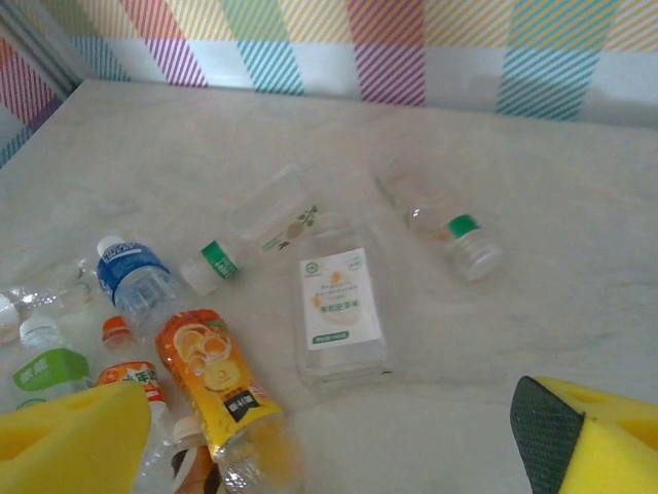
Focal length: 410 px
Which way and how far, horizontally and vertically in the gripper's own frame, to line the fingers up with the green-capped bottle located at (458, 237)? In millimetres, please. 116mm to the right, 76mm down
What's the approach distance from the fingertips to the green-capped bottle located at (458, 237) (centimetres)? Around 25.8cm
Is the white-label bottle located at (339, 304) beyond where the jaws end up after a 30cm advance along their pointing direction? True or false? False
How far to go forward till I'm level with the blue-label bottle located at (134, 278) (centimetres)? Around 27.4cm
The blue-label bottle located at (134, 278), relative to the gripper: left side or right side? Left
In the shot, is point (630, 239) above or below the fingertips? Above
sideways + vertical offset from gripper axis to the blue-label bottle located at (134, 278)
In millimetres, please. 190mm to the left, 129mm down
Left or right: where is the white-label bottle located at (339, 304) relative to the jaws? Right
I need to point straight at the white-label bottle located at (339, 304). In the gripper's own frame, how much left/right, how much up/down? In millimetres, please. 11mm to the right, 121mm down
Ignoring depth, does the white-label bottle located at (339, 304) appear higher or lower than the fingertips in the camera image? Higher
